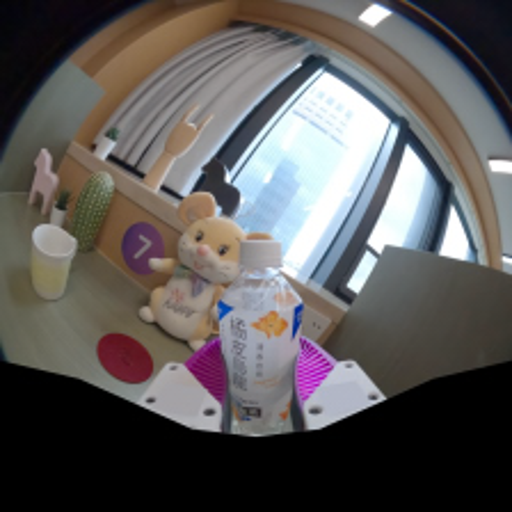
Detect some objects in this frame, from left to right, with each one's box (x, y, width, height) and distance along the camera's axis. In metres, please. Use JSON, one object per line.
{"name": "red round coaster", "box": [96, 334, 57, 50], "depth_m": 0.204}
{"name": "purple round sign", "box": [121, 222, 44, 52], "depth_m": 0.393}
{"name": "plush mouse toy", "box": [139, 192, 133, 160], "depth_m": 0.317}
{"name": "wooden hand sculpture", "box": [144, 105, 69, 87], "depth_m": 0.455}
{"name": "black animal figurine", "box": [192, 158, 48, 59], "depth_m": 0.456}

